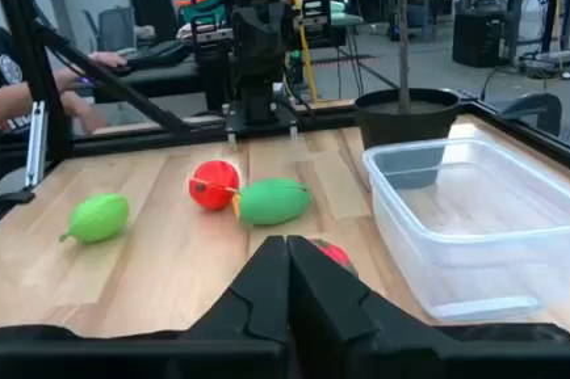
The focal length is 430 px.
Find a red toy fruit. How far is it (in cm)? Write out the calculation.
Pixel: (214, 182)
Opposite edges: (202, 205), (226, 163)
Size in the image = sqrt((226 - 202)^2 + (205 - 163)^2) = 48 px
Actual size: about 5.7 cm
Depth = focal length * actual size / size in the image = 430 * 5.7 / 48 = 51.1 cm
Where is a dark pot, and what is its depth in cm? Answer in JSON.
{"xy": [389, 126], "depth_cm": 47.0}
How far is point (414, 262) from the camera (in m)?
0.31
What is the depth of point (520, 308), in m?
0.30
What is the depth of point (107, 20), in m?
3.75
